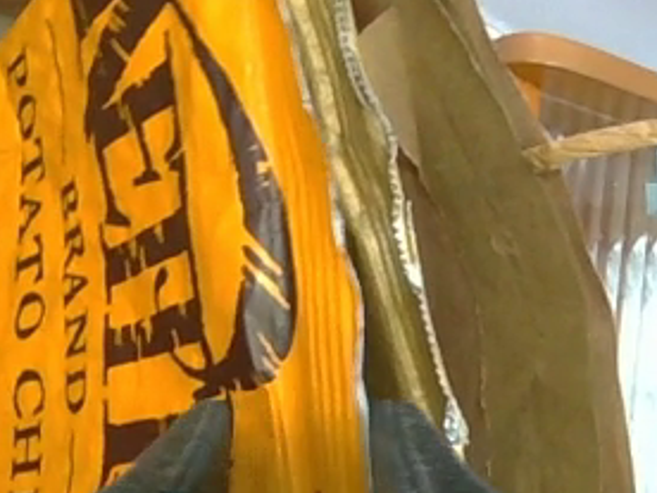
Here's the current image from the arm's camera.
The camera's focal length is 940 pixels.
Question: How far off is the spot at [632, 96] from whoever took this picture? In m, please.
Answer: 0.307 meters

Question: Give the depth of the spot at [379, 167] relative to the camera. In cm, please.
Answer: 17.1 centimeters

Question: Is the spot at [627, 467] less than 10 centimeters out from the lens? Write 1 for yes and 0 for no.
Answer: 0

